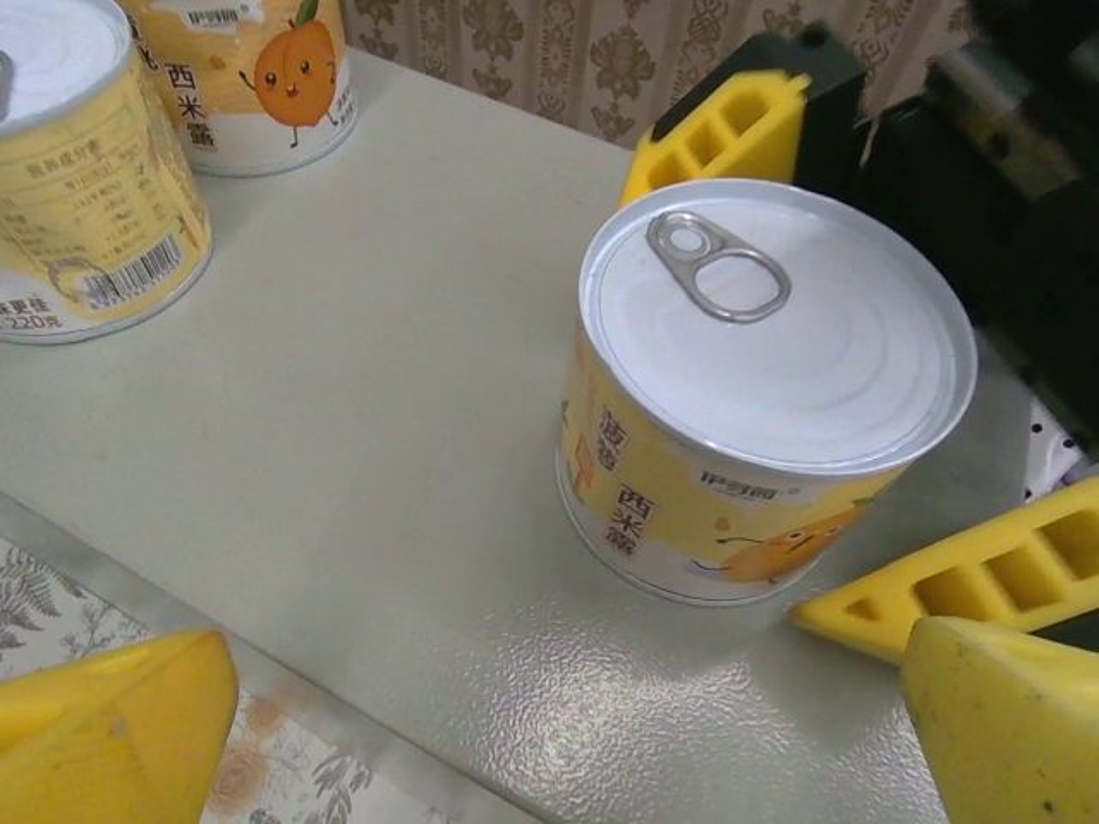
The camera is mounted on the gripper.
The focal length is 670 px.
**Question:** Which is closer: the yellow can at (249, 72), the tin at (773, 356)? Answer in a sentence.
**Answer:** Out of the yellow can at (249, 72) and the tin at (773, 356), closest to the camera is the tin.

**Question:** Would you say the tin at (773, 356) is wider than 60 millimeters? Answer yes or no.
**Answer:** yes

